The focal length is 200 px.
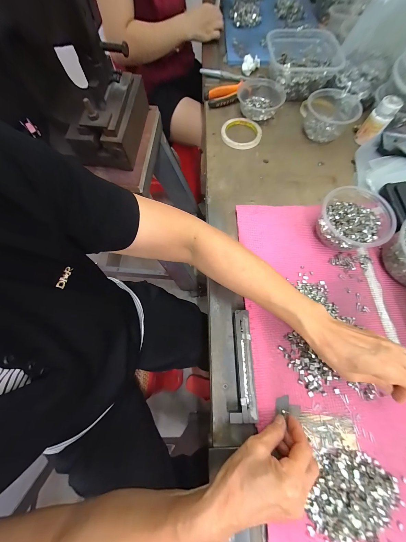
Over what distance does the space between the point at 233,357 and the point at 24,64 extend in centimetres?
64.4

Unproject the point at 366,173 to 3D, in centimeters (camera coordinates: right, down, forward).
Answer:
(35.6, -21.2, 42.7)

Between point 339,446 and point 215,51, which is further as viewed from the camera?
point 215,51

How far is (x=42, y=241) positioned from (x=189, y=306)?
44.6 cm

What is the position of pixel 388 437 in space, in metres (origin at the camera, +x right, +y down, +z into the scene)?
(0.258, 0.231, 0.273)

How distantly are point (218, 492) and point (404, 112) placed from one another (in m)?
0.758

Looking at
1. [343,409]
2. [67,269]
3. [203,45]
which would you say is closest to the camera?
[67,269]

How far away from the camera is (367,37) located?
1.531 feet

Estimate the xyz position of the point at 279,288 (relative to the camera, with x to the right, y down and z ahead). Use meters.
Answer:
(0.102, 0.023, 0.262)

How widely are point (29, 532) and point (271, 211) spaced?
1.791ft

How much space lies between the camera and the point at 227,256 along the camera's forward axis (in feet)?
0.894

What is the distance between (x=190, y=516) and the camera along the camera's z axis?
0.652 ft

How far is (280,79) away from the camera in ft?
1.569

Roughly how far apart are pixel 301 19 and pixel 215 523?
127.6 cm

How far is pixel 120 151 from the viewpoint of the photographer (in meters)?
0.443

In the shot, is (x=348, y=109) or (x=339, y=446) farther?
(x=348, y=109)

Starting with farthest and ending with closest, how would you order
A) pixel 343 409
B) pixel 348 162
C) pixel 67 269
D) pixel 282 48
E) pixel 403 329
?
1. pixel 282 48
2. pixel 348 162
3. pixel 403 329
4. pixel 343 409
5. pixel 67 269

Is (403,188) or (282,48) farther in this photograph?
(282,48)

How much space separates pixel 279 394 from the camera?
0.291 metres

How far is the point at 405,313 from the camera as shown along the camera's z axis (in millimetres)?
331

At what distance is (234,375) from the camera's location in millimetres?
310

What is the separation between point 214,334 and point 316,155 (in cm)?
47.8

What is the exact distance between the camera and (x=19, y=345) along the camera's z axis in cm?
17.1
